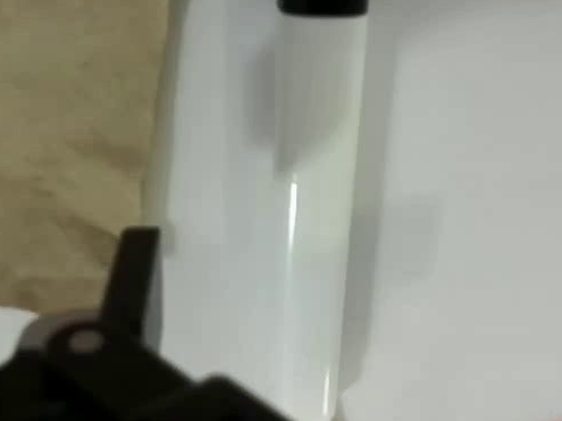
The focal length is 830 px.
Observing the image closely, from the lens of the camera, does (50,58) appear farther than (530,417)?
No

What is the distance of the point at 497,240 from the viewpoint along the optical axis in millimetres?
202

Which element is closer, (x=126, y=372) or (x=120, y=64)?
(x=126, y=372)

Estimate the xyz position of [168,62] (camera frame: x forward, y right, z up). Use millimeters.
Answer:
(170, -23, 31)

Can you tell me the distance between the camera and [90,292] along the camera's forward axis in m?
0.186

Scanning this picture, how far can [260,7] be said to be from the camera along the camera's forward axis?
0.552 ft

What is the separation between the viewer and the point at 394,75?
18.0 centimetres

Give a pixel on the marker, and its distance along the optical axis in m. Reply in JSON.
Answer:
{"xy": [321, 116], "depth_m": 0.176}

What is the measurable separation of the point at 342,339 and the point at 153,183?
6.4 centimetres

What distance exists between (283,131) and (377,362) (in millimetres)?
69

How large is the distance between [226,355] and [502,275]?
0.070 meters

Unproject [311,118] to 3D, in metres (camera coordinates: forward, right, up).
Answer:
(0.177, 0.006, 0.020)

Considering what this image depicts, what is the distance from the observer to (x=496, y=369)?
0.219 meters

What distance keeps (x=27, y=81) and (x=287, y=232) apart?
6.7 cm

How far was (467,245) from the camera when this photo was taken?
0.661 ft

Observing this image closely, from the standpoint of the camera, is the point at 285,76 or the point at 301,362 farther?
the point at 301,362

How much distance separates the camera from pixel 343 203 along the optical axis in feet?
0.614

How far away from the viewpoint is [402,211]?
0.641 feet
